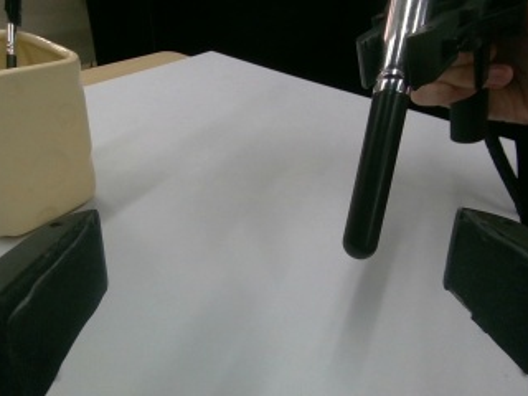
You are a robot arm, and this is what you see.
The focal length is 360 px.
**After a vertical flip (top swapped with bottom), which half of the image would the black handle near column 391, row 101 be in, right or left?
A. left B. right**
B. right

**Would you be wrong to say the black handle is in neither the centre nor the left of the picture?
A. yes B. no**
B. no

